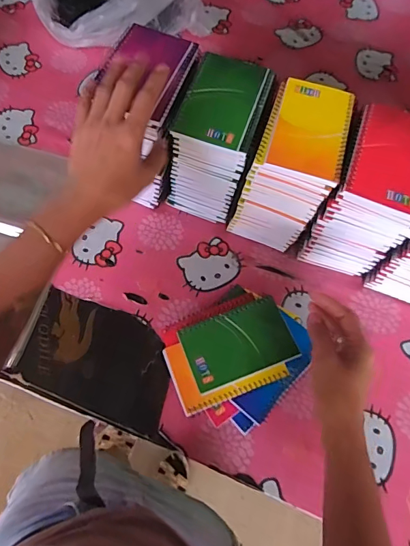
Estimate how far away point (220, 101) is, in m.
0.481
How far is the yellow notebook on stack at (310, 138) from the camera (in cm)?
47.3
